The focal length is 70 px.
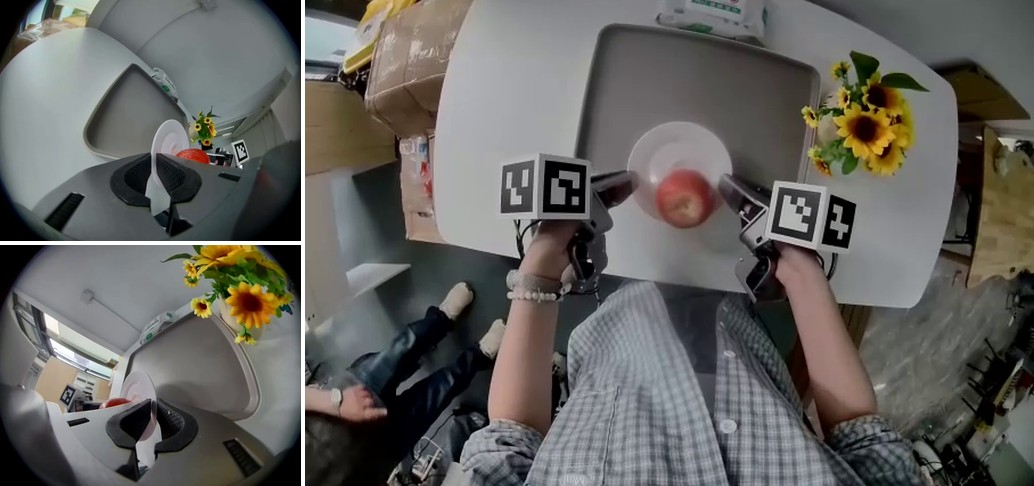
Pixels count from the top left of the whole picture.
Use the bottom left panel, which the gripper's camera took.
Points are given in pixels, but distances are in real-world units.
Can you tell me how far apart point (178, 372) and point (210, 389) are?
0.076 metres

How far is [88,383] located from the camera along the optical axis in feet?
3.706

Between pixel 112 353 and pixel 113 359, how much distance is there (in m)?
0.355

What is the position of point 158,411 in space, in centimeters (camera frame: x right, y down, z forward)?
(0.8, 6.9, 9.6)

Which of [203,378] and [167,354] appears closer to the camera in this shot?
[203,378]

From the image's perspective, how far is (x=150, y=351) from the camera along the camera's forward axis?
0.279 meters

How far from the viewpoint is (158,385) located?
187mm

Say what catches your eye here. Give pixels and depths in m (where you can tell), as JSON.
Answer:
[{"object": "plate", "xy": [139, 386], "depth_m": 0.143}, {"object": "apple", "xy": [114, 402]}]

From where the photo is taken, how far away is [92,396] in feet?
3.371

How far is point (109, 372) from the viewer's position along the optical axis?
1769 millimetres

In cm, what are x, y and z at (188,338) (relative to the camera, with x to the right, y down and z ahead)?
(9.2, -7.0, 17.0)

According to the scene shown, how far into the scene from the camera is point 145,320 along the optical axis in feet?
1.504

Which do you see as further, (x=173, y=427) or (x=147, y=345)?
(x=147, y=345)

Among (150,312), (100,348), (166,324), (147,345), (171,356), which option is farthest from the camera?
(100,348)

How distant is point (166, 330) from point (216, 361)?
19.0cm

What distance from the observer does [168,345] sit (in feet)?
0.709

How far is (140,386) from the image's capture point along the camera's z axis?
141 millimetres

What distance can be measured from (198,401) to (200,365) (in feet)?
0.234
